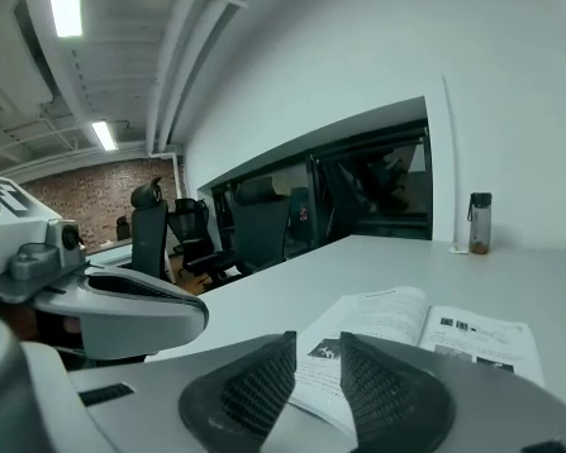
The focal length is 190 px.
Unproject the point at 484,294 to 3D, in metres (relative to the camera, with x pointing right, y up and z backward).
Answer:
(0.397, -0.130, -0.241)

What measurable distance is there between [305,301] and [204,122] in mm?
3030

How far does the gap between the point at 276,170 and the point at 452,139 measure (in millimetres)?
1613

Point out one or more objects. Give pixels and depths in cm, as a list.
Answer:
- book (412, 324): 21.3 cm

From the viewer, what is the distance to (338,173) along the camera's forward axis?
149.1 cm

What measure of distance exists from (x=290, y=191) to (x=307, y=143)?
604 mm

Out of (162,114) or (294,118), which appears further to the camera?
(162,114)

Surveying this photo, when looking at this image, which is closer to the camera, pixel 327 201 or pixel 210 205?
pixel 327 201

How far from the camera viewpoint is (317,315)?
0.34 meters

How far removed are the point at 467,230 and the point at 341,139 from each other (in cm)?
96.6

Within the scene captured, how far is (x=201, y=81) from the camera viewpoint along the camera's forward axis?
2.15 m

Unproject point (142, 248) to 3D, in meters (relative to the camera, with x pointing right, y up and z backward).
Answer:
(-0.876, -0.122, -1.073)

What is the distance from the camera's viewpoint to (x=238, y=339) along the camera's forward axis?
0.30m

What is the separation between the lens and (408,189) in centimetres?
105.6

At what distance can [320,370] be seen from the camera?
192 millimetres

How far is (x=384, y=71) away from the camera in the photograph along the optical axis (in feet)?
2.20

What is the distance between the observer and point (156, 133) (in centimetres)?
318.3

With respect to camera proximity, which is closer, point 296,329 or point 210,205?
point 296,329
